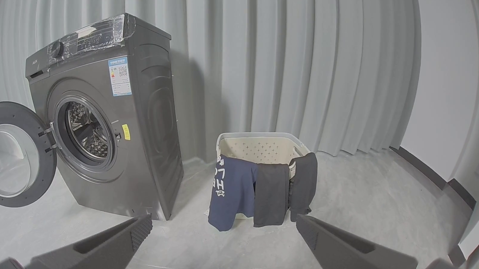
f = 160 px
1. For my lab report, what is the width of the dark blue garment at pixel (234, 179)?
approx. 0.161 meters
